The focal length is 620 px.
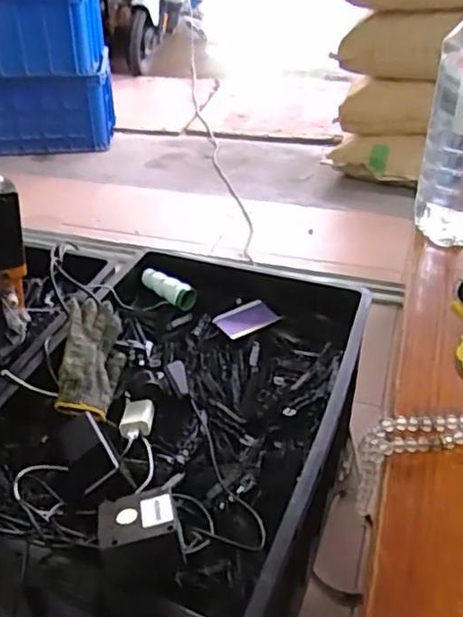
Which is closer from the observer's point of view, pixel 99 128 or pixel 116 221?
pixel 116 221

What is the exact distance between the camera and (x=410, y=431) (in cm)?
38.2

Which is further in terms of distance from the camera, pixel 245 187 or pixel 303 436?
pixel 245 187

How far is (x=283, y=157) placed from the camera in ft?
7.707

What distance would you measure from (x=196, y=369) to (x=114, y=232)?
954mm

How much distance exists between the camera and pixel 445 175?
52.3 centimetres

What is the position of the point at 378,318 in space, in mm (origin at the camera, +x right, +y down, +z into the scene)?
(350, 22, 1557)

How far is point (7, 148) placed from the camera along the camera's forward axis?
237.9 cm

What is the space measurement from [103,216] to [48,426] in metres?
1.106

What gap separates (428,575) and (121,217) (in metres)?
1.631

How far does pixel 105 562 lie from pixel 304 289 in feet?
1.837

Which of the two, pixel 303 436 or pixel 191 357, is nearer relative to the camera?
pixel 303 436

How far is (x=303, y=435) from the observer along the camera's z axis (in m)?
0.824

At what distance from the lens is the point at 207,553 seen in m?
0.684

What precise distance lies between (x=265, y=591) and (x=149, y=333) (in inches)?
19.08

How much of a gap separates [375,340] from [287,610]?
77.3cm

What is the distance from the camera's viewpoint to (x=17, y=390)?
0.831 m

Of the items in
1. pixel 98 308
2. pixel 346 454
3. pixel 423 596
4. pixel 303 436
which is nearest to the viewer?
pixel 423 596

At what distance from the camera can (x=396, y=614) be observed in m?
0.296

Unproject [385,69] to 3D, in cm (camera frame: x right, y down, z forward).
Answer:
(46.2, -72.9, 190.3)

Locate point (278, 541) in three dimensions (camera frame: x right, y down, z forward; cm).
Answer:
(4.6, 24.0, 66.7)

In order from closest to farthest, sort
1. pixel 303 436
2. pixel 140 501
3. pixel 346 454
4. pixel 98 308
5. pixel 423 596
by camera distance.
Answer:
pixel 423 596 < pixel 140 501 < pixel 303 436 < pixel 98 308 < pixel 346 454

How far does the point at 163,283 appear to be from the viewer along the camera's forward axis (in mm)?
1071
